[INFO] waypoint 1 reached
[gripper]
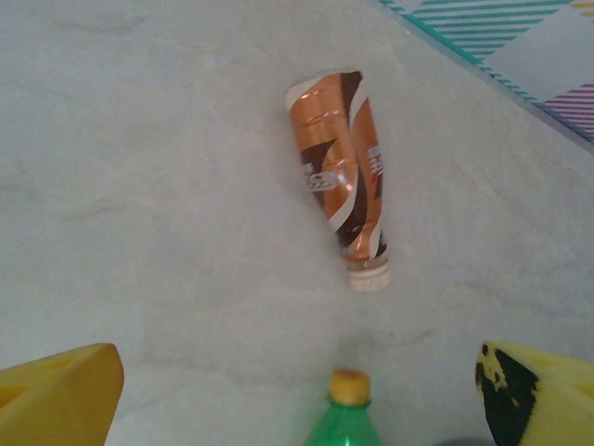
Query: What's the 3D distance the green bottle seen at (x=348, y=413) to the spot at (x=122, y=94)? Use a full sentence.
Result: The direct distance between the green bottle seen at (x=348, y=413) and the spot at (x=122, y=94) works out to 28.2 centimeters.
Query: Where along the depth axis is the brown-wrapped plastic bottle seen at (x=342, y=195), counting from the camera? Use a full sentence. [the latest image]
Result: The estimated depth of the brown-wrapped plastic bottle seen at (x=342, y=195) from the camera is 25.8 centimeters.
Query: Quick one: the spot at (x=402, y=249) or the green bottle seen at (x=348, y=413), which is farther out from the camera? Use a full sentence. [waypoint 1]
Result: Measured from the camera, the farther of the green bottle seen at (x=348, y=413) and the spot at (x=402, y=249) is the spot at (x=402, y=249).
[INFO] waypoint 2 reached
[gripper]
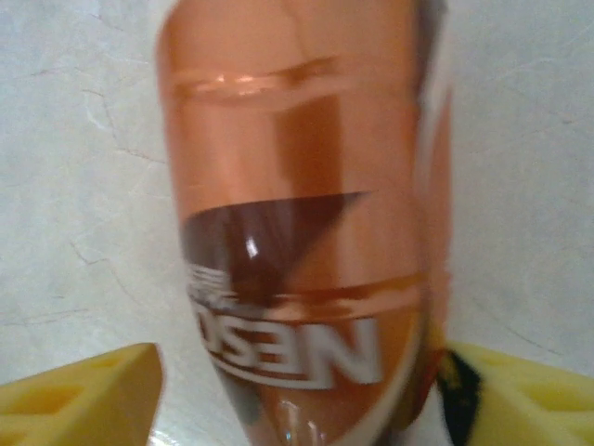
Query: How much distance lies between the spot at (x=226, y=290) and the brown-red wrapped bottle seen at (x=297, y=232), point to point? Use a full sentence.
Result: The distance from the spot at (x=226, y=290) to the brown-red wrapped bottle seen at (x=297, y=232) is 2.0 centimeters.
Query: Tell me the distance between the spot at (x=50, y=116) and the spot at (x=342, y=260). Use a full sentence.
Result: The spot at (x=50, y=116) and the spot at (x=342, y=260) sit about 11.3 centimeters from each other.
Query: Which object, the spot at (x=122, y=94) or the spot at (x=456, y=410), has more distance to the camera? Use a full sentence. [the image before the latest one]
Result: Comparing the spot at (x=456, y=410) and the spot at (x=122, y=94), the more distant object is the spot at (x=456, y=410).
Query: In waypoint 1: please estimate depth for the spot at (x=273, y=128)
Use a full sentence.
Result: The range from the camera to the spot at (x=273, y=128) is 29.4 centimeters.
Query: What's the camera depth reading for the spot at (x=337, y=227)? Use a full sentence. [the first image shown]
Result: The spot at (x=337, y=227) is at a depth of 27.4 centimeters.
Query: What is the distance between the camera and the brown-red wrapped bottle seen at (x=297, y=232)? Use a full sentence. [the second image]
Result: The range from the camera to the brown-red wrapped bottle seen at (x=297, y=232) is 7.4 centimeters.
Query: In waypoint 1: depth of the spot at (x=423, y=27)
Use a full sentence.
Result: Relative to the camera, the spot at (x=423, y=27) sits at a depth of 35.3 centimeters.
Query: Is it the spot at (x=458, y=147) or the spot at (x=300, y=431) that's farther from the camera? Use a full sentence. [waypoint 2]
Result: Between the spot at (x=300, y=431) and the spot at (x=458, y=147), the one that lies farther from the camera is the spot at (x=458, y=147).
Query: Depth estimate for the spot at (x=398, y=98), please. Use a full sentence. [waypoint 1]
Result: From the lens, the spot at (x=398, y=98) is about 32.9 centimeters away.
